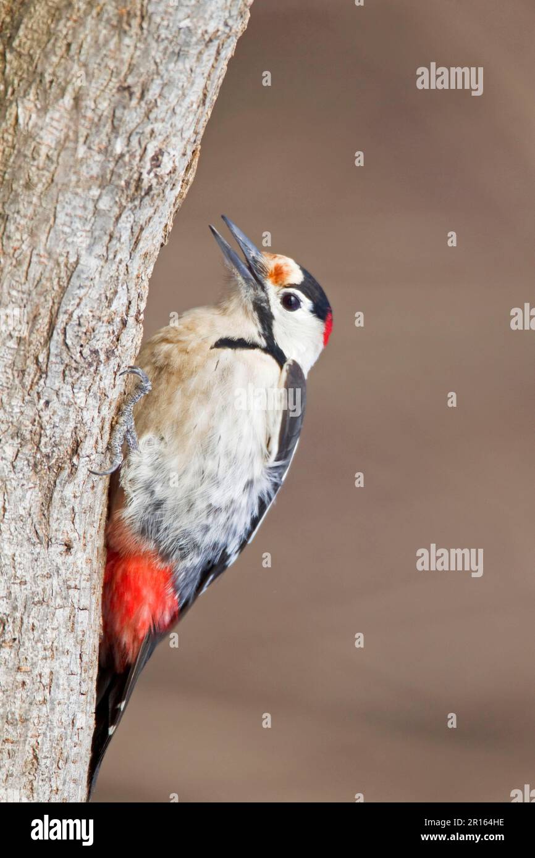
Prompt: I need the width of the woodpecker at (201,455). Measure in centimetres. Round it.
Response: 6 cm

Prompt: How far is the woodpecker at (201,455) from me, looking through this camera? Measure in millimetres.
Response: 461 mm

